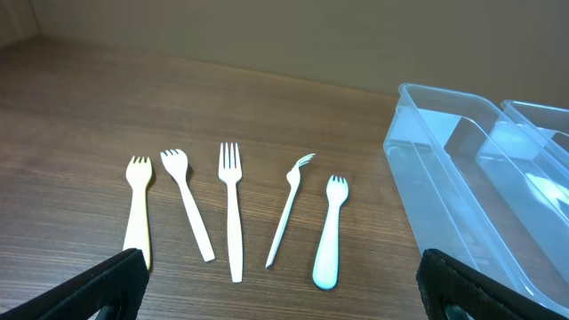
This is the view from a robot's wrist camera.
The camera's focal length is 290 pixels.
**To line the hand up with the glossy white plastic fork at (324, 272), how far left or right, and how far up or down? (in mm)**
37 millimetres right; 132 millimetres down

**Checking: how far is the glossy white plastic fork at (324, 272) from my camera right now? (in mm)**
~259 millimetres

